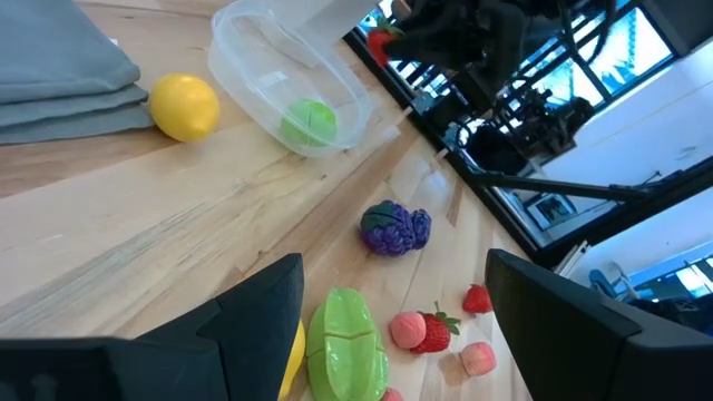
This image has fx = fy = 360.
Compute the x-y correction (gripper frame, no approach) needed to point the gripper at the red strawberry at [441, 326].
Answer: To center the red strawberry at [441, 326] on the tool axis, the gripper moves 6.0 cm right and 15.1 cm down.
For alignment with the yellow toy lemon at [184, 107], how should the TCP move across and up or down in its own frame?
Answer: To line the gripper up with the yellow toy lemon at [184, 107] in its own frame, it should move 12.4 cm left and 3.5 cm up.
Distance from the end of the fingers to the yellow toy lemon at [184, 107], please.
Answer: Straight-line range from the fingertips to the yellow toy lemon at [184, 107]: 19.1 cm.
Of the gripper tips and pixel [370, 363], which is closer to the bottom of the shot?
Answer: Pixel [370, 363] is closer to the bottom edge than the gripper tips.
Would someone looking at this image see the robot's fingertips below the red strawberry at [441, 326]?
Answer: No.
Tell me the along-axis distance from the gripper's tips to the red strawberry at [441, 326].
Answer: The fingertips would draw even with the red strawberry at [441, 326] after a forward move of 16.1 cm.
